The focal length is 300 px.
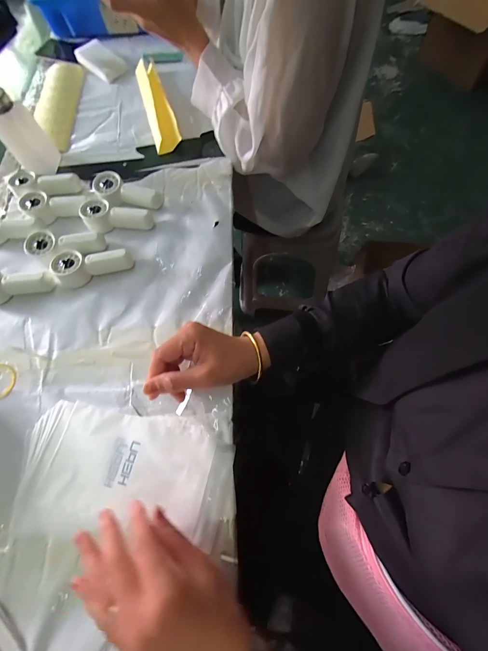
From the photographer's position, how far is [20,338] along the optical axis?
42.2cm

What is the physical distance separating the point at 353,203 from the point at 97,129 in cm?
112.7

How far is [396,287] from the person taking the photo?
13.79 inches

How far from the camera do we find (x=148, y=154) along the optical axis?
1.839 feet

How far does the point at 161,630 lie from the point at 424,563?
0.644ft

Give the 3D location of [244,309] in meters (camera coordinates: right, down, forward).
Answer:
(0.001, -0.065, 1.189)

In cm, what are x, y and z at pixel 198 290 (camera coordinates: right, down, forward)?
(-6.7, -5.2, 43.7)

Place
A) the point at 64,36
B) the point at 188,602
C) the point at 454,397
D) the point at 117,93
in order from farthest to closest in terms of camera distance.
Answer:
the point at 64,36, the point at 117,93, the point at 188,602, the point at 454,397

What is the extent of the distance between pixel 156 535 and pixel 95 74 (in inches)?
34.27

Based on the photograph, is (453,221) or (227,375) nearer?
(227,375)

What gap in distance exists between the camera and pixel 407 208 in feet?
4.361

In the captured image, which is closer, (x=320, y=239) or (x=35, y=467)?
(x=35, y=467)

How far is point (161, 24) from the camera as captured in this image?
420 mm

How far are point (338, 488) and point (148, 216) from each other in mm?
472

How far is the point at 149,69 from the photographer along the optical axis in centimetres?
62.8

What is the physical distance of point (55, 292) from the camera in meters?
0.442

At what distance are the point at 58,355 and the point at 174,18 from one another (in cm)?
49.9

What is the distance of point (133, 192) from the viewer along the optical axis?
48.4 cm

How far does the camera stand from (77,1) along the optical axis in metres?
0.670

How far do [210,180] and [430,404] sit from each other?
0.470 m

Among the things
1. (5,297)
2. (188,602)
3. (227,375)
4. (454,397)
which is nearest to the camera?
(454,397)

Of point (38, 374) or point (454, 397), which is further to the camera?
point (38, 374)

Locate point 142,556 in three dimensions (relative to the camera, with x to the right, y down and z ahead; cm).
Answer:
(-8.6, 19.5, 25.0)
